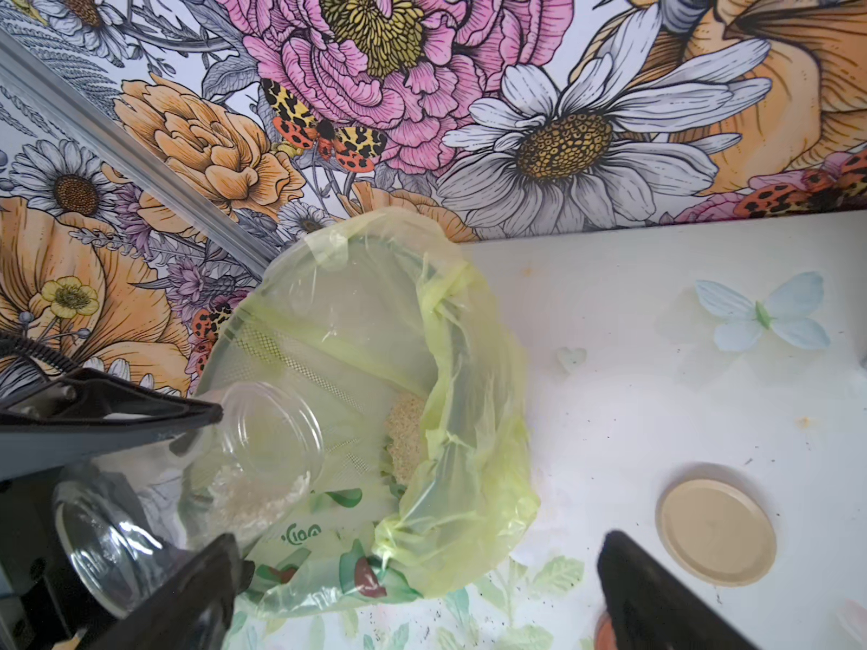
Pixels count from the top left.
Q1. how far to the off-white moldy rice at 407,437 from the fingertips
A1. approx 13.6 inches

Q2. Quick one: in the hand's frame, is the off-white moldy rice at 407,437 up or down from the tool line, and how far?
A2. down: 8.0 inches

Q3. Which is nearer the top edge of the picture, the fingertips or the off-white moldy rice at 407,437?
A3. the off-white moldy rice at 407,437

